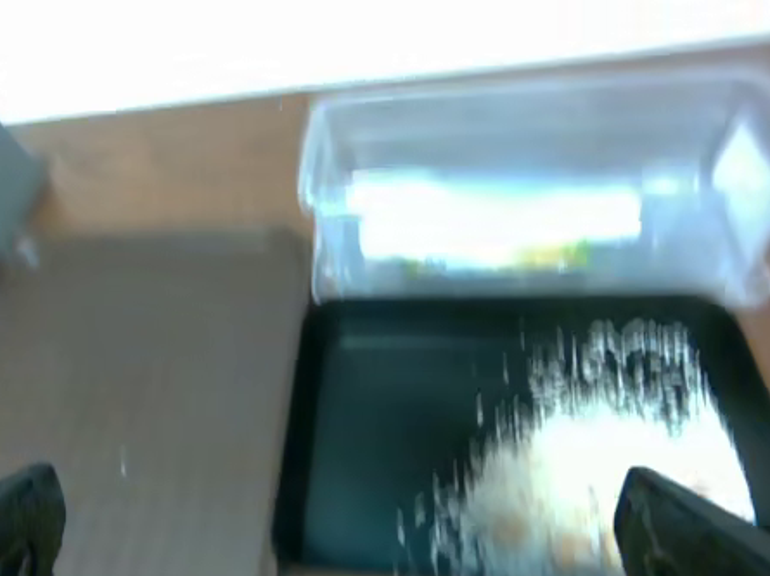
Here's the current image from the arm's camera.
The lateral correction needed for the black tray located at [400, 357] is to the right.
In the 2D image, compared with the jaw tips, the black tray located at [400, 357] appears higher.
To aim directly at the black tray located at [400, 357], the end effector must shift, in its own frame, down.
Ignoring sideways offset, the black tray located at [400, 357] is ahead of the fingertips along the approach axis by 27.6 cm.
